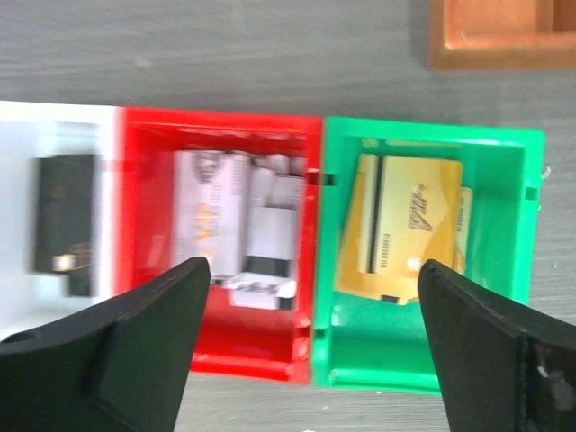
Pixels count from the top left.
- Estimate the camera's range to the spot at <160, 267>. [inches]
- About 10.8 in.
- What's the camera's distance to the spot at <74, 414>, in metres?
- About 0.072 m.
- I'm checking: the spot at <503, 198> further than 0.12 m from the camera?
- Yes.
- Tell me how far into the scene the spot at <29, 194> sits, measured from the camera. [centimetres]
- About 30.4 cm.
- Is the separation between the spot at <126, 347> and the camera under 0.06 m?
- No.
